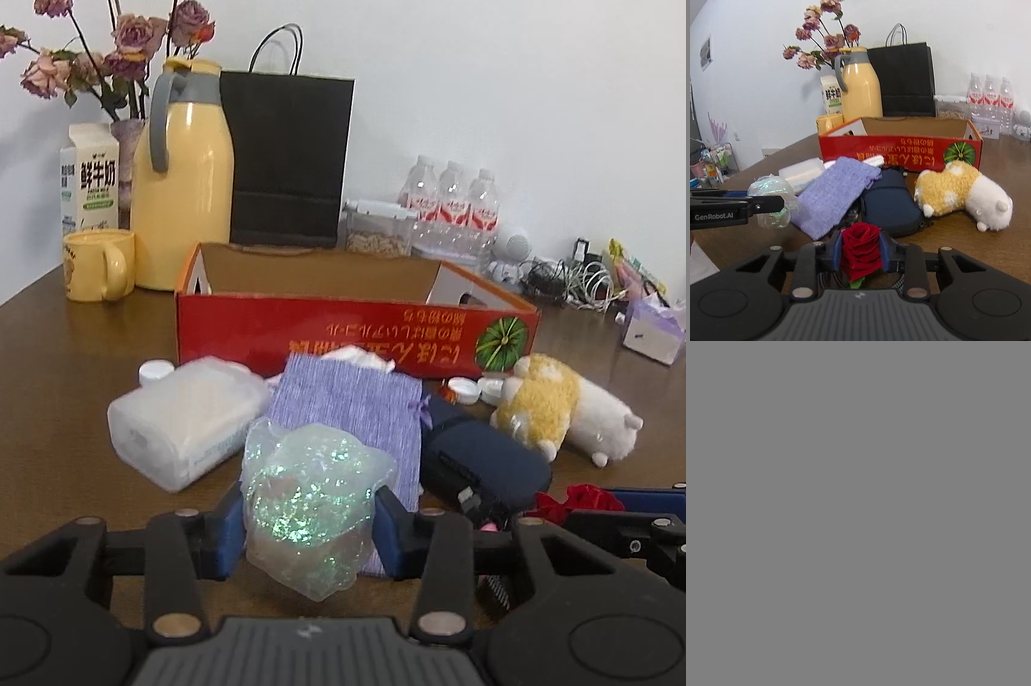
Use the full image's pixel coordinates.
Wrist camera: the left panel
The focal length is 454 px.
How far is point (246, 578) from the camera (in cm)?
19.6
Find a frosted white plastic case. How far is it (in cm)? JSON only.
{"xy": [187, 420], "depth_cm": 24.4}
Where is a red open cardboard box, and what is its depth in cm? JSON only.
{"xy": [357, 335], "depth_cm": 36.5}
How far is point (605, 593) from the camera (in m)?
0.059
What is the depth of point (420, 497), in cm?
25.8
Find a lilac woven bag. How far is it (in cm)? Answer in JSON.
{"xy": [351, 402], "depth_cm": 28.3}
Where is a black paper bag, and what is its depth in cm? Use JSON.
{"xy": [288, 159], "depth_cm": 64.4}
